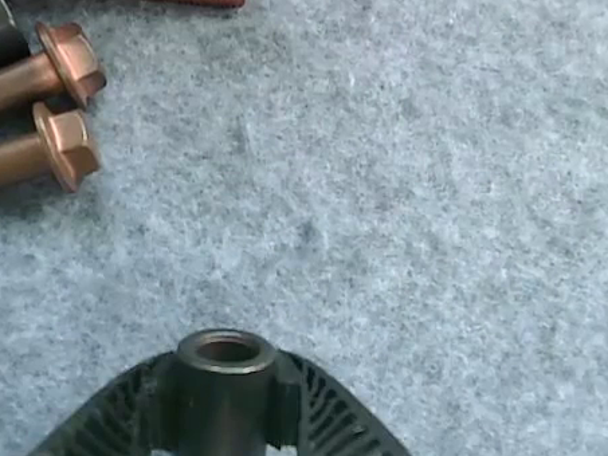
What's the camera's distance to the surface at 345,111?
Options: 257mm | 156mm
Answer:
156mm
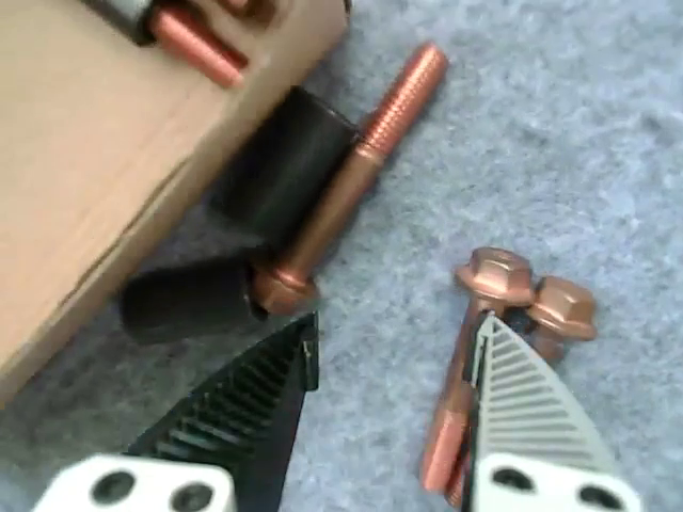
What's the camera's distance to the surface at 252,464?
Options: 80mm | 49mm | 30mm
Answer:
80mm
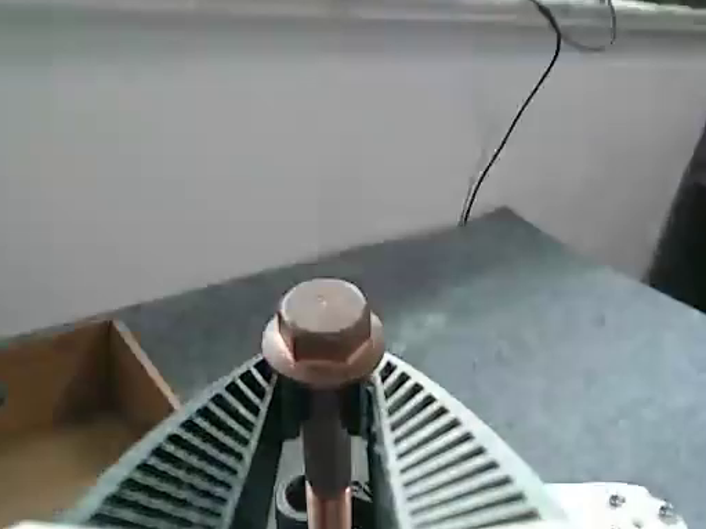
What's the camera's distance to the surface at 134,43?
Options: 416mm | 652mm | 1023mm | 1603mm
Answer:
416mm
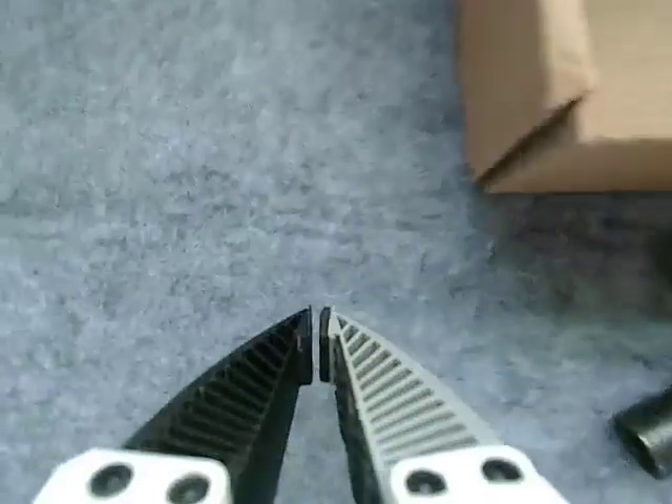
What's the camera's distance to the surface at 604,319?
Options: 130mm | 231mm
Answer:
130mm
